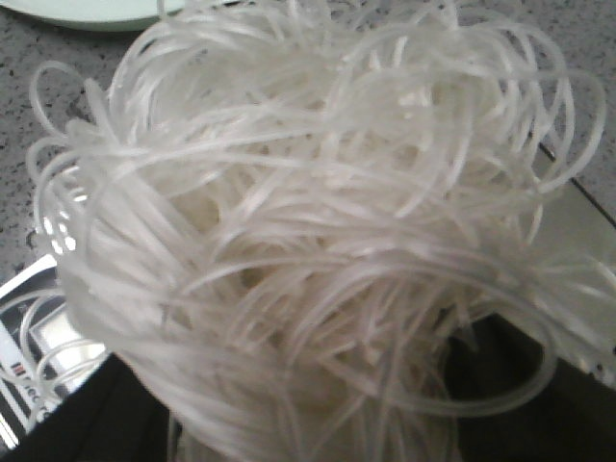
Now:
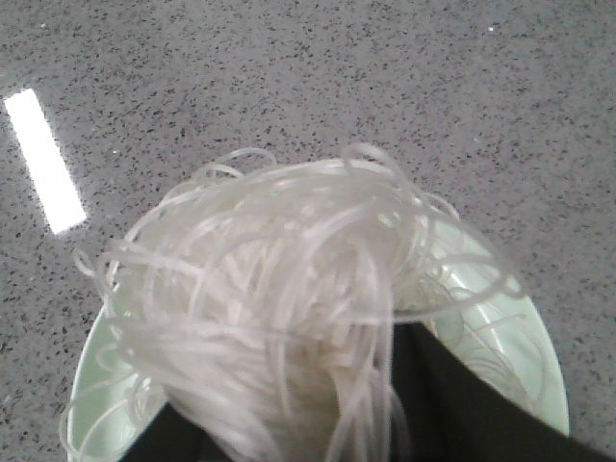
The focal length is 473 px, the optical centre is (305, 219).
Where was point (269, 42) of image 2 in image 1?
out of view
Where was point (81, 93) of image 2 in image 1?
out of view
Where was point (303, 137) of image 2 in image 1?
out of view
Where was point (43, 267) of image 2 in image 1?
out of view
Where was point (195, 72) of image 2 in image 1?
out of view
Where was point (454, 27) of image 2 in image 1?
out of view
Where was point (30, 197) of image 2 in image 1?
out of view
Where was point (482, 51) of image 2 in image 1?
out of view
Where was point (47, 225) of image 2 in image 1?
out of view
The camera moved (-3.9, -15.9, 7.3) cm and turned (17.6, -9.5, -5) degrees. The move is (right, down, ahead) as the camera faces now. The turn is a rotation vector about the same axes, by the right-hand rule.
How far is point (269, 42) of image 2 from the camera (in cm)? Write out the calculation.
In image 1: out of view, so can't triangulate
Depth: about 31.0 cm
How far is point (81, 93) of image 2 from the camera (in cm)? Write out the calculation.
In image 1: out of view, so can't triangulate
Depth: about 29.5 cm
